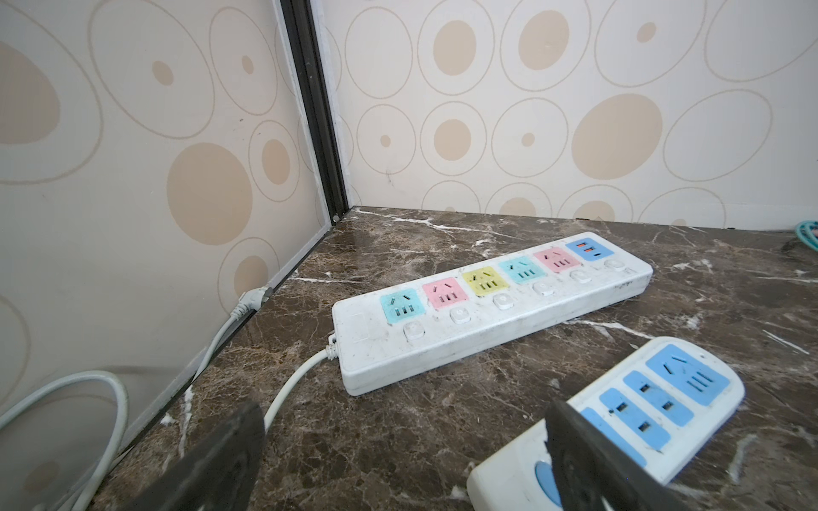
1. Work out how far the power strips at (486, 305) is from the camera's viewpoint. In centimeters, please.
25.1 cm from the camera.
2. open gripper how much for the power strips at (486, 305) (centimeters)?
Probably around 8.0 cm.
